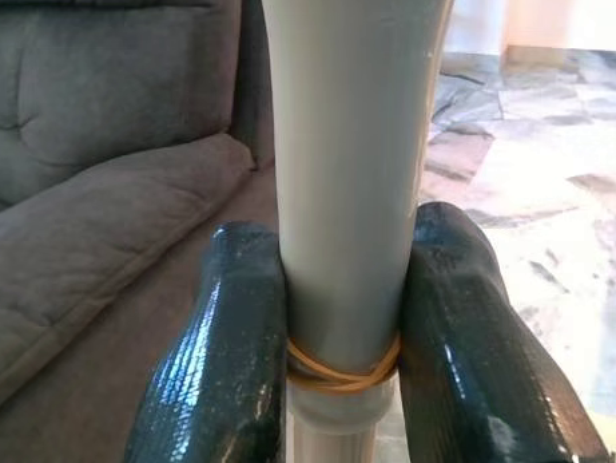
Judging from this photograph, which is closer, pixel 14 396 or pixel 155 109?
pixel 14 396

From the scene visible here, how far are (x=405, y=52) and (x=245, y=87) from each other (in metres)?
0.806

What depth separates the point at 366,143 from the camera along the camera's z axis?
6.9cm

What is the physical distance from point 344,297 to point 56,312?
1.758 feet

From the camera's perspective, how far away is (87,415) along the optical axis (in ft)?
1.990

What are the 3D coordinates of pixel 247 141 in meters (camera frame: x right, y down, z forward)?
(-0.093, -0.141, 0.850)

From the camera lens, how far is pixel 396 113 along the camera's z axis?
0.223 ft

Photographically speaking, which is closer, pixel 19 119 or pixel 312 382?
pixel 312 382

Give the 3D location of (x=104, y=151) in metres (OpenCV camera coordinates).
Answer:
(-0.296, -0.116, 0.790)

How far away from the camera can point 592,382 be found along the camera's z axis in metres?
1.049

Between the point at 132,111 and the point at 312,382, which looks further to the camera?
the point at 132,111

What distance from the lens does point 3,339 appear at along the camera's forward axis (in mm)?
504

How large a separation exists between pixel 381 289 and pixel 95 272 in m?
0.560

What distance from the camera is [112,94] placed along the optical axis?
764 mm

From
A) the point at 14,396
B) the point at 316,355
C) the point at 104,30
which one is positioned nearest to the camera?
the point at 316,355

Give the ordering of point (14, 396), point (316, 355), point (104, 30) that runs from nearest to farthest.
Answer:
1. point (316, 355)
2. point (14, 396)
3. point (104, 30)

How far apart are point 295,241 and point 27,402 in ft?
1.799

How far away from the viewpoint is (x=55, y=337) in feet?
1.769

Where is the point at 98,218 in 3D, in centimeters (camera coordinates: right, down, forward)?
(-24.3, -1.5, 63.0)

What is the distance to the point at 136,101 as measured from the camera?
0.759m

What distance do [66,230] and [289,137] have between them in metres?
0.599

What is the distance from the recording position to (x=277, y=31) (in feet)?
0.215

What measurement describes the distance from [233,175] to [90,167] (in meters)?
0.213
